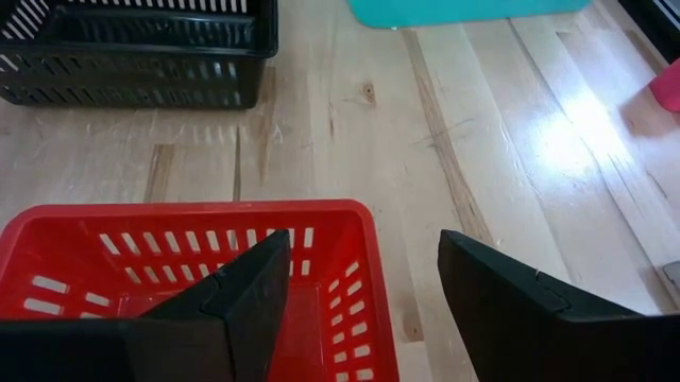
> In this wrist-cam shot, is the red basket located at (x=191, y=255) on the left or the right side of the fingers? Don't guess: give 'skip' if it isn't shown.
Looks like left.
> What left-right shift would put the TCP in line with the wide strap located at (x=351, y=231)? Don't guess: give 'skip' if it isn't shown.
skip
